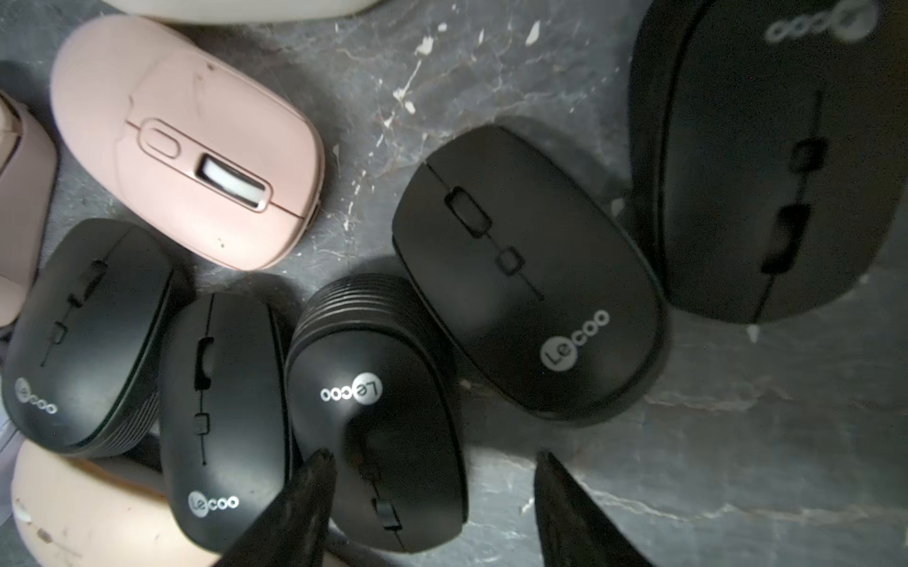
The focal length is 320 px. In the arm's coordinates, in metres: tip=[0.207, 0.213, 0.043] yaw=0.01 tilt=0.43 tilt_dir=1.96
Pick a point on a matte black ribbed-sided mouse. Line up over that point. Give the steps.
Matte black ribbed-sided mouse: at (378, 407)
Spot straight below the gripper: (444, 446)
Gap right in the image ≈ -0.020 m
Gap up in the image ≈ 0.014 m
Image right, in the arm's axes = (cos(yaw), sin(yaw)) = (cos(0.01), sin(0.01)) = (1.000, 0.010)
Image up, in the arm's axes = (-sin(yaw), cos(yaw)) = (-0.010, 1.000)
Move = gap right × image right + gap up × image up = -0.020 × (1.000, 0.010) + 0.014 × (-0.010, 1.000) = (-0.020, 0.014) m
New position = tip + move = (0.207, 0.213) + (-0.020, 0.014) = (0.187, 0.227) m
Length of the move = √((-0.020)² + 0.014²) = 0.024 m
Lined up to begin with (within 0.02 m)? 0.024 ≥ 0.02, so no
